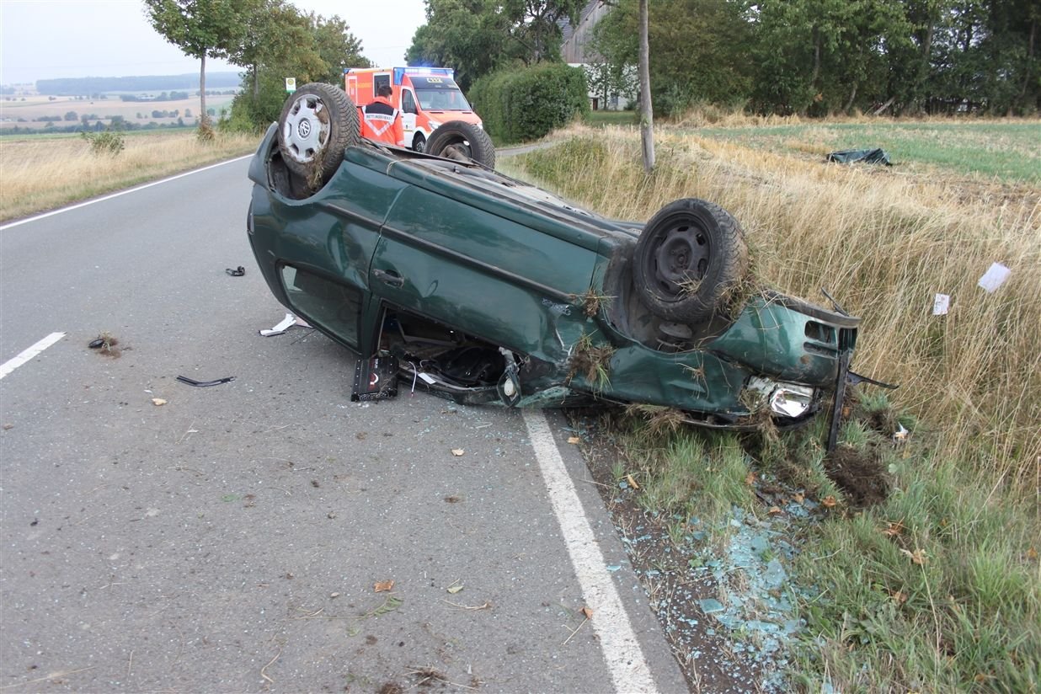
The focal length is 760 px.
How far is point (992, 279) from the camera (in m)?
5.199
